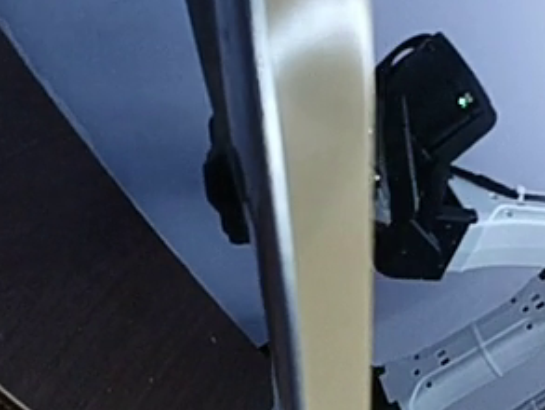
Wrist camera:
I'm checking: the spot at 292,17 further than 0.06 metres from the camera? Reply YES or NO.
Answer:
NO.
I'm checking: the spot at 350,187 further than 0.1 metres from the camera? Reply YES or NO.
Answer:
NO.
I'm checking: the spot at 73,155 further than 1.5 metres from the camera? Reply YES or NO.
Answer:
NO.
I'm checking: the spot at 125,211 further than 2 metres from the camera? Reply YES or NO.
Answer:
NO.
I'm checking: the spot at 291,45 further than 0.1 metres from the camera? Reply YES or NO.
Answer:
NO.
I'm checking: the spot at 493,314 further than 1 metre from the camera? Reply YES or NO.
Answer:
NO.
